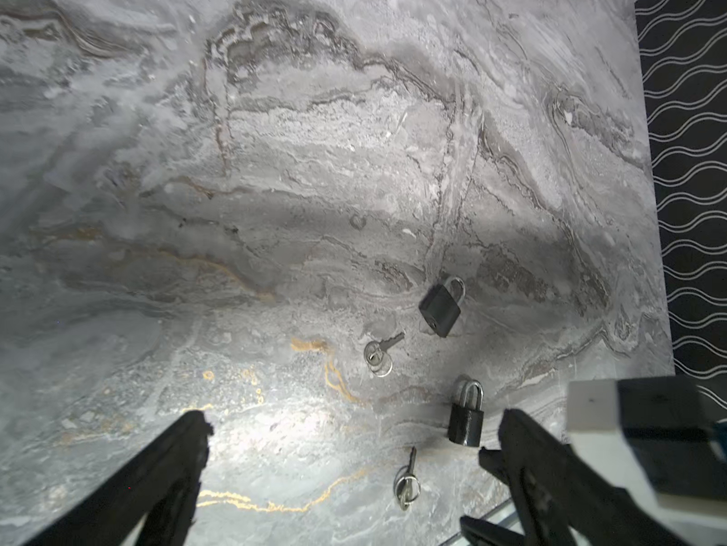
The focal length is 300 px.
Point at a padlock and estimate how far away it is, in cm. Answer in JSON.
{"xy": [440, 308], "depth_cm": 25.4}
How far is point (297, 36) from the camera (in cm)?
22.1
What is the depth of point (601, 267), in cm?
43.0
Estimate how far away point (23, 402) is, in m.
0.138
